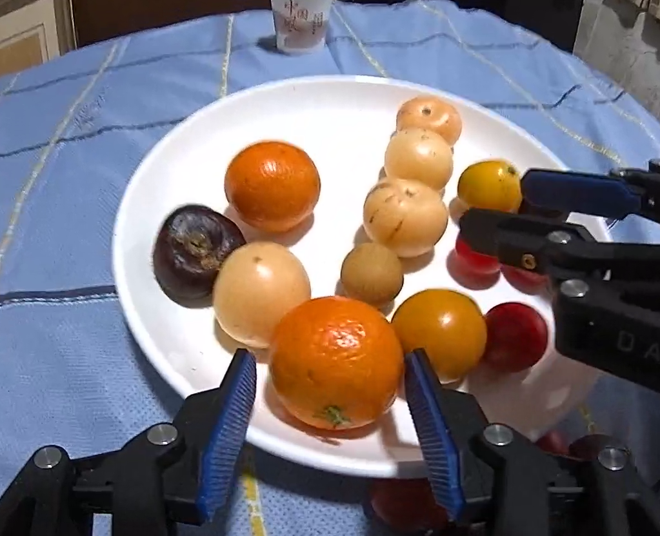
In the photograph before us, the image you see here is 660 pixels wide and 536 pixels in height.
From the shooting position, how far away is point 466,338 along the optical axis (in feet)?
0.448

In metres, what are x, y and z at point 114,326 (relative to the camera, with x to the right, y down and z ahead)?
(-0.105, 0.029, 0.172)

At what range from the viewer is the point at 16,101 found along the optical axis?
0.328m

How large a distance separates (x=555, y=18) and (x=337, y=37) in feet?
4.513

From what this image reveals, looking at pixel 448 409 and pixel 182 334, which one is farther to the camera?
pixel 182 334

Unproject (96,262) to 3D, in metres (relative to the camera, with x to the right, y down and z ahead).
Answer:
(-0.131, -0.003, 0.195)

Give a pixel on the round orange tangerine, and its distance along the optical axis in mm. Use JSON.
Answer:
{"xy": [336, 362], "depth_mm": 113}

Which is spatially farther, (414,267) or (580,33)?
(580,33)

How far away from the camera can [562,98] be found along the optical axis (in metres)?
0.354

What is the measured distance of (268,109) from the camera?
0.811 ft

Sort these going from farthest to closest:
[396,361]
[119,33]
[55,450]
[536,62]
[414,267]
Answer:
1. [119,33]
2. [536,62]
3. [414,267]
4. [396,361]
5. [55,450]

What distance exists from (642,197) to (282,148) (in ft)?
0.535

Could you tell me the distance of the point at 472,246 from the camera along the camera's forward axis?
14.9 centimetres

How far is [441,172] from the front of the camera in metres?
0.209

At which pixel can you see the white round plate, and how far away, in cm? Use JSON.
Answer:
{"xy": [336, 108], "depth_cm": 26.2}

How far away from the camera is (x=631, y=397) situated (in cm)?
15.7

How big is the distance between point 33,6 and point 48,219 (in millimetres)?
1122

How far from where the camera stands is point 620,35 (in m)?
1.062

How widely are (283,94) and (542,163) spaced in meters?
0.179
